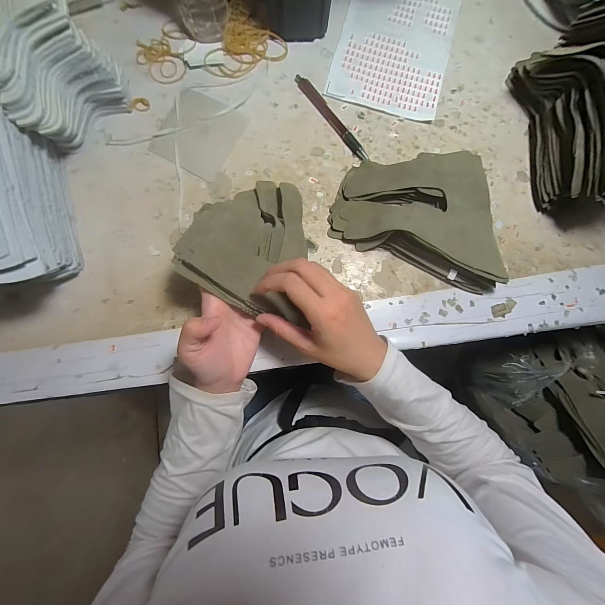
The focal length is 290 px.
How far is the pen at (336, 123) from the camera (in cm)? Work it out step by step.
Edge pixels: (296, 75), (366, 160)
True size across the view ≈ 13.7 cm
Size in pixels = sqrt((366 - 296)^2 + (160 - 75)^2) = 110 px
Depth = focal length * true size / size in pixels = 290 * 13.7 / 110 = 36.1 cm
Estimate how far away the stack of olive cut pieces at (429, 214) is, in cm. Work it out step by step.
Edge pixels: (328, 223), (493, 223)
True size across the view ≈ 19.0 cm
Size in pixels = 493 - 328 = 165 px
Depth = focal length * true size / size in pixels = 290 * 19.0 / 165 = 33.4 cm
